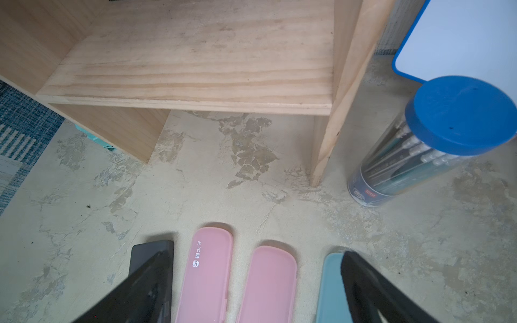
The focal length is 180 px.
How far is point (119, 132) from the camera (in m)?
0.360
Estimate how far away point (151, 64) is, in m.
0.226
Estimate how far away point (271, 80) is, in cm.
18.1
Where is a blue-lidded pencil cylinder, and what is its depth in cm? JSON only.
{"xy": [458, 117], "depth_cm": 14.4}
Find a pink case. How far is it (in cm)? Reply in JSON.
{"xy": [202, 307], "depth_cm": 28.6}
